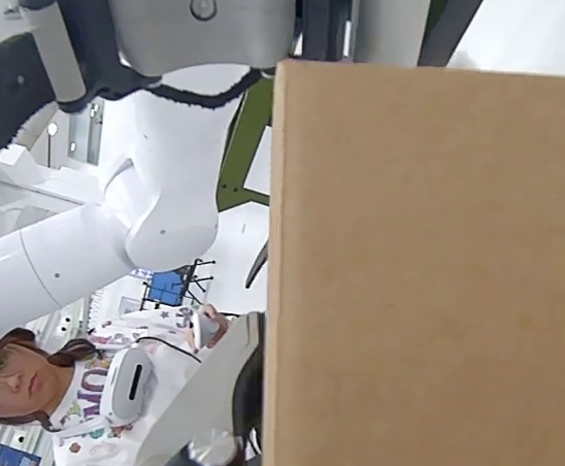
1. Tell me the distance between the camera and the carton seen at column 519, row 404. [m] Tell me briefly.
Close to 0.061 m.
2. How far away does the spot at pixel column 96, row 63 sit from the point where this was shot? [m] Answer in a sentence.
It's roughly 0.160 m from the lens.
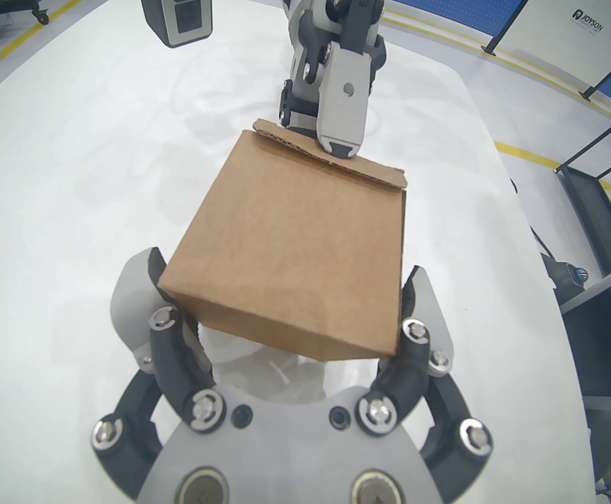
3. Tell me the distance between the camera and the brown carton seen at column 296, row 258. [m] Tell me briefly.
Close to 0.083 m.
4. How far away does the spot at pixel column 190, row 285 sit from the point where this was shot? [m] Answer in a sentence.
It's roughly 0.072 m from the lens.
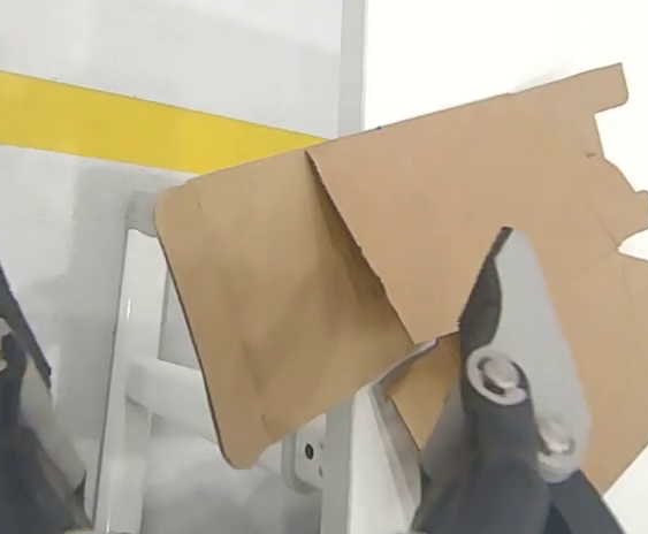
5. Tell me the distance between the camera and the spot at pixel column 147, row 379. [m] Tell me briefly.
Close to 0.635 m.
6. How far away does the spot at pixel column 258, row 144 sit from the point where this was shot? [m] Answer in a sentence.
It's roughly 0.880 m from the lens.
